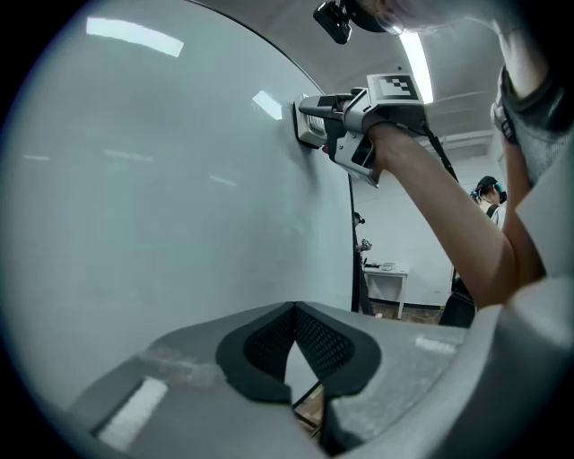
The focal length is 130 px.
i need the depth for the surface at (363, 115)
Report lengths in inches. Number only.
5
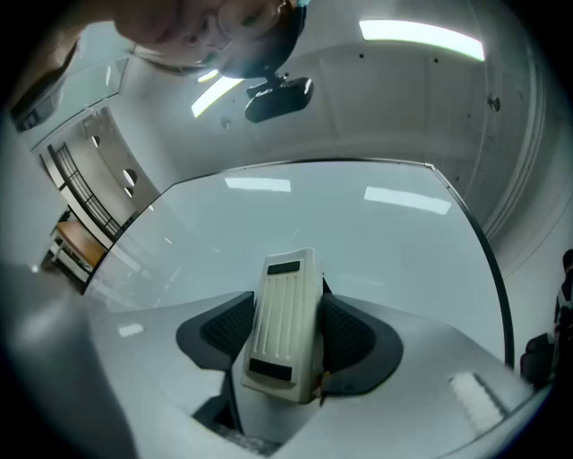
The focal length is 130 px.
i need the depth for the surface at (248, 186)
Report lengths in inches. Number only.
12
